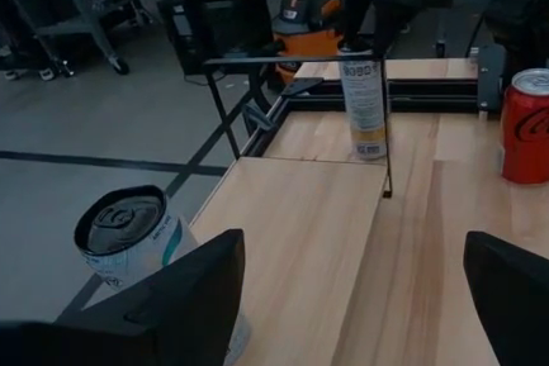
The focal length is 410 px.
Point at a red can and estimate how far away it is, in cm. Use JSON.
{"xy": [538, 100], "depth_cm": 40.6}
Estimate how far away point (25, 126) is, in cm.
296.8
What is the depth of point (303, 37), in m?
2.33
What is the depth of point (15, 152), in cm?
266.5
